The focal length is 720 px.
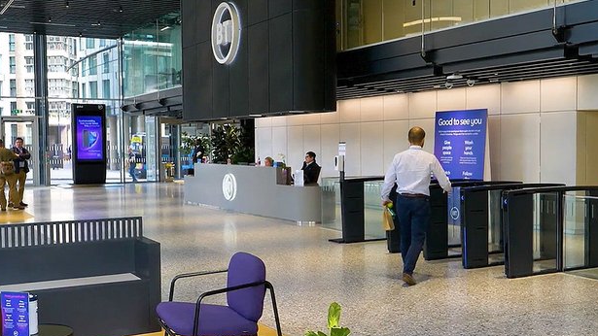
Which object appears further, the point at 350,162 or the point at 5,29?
the point at 5,29

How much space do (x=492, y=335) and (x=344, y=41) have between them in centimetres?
966

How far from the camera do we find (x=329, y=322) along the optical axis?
2.68 metres

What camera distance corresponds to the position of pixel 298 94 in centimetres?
1271

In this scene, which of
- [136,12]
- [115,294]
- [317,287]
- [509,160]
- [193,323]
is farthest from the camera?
[136,12]

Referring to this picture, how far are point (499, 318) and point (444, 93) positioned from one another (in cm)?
905

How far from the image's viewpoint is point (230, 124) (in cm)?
2193

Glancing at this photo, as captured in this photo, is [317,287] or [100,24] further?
[100,24]

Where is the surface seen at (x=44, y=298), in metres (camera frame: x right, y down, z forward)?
(-1.70, 0.88, 4.93)

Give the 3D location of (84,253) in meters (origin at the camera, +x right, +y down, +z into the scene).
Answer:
(-1.60, 0.64, 5.48)

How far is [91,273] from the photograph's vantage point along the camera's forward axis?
5.51m

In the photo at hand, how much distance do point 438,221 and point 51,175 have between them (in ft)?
71.5

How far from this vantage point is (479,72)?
37.9 feet

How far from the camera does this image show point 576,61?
10041 millimetres

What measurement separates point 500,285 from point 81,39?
25.3 m

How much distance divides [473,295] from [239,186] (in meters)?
9.16

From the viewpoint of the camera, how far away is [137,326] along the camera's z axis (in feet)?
17.6

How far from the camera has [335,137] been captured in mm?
18292

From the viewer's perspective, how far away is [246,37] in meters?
14.5

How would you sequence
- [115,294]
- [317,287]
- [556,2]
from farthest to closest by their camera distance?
1. [556,2]
2. [317,287]
3. [115,294]

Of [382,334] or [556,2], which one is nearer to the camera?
[382,334]

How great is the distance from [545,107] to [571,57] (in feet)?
9.64

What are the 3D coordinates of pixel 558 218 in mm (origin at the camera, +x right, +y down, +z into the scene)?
(2944, 568, 8096)
